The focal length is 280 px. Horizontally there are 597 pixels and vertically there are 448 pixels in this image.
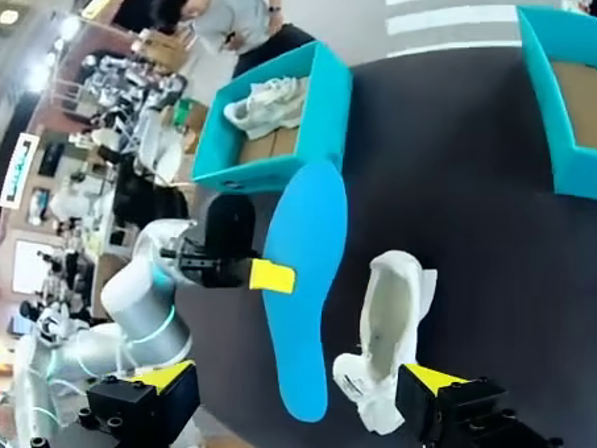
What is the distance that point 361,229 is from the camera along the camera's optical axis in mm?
501

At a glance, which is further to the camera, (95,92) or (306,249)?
(95,92)

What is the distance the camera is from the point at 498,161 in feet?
1.195

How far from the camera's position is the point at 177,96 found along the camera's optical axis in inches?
145.02

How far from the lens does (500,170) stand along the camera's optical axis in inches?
14.22

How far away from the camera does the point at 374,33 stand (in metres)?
1.622

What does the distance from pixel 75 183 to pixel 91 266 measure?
3.500 meters

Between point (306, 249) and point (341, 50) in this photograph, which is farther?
point (341, 50)

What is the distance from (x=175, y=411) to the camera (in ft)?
0.229

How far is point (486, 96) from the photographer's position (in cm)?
39.0

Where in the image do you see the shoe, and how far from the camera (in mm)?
[392, 330], 376 mm

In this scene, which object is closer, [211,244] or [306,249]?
[306,249]

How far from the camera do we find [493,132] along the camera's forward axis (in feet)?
1.233

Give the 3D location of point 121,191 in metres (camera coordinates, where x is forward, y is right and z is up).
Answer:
(1.432, -1.059, 0.233)

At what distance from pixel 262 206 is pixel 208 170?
19.4cm

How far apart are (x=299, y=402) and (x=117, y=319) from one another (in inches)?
11.87

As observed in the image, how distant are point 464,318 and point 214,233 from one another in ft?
1.223

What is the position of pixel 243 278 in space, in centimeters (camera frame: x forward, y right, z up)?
(25.2, -5.2, -5.0)

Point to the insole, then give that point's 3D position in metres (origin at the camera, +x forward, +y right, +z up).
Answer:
[306,273], at (0.233, 0.007, -0.042)
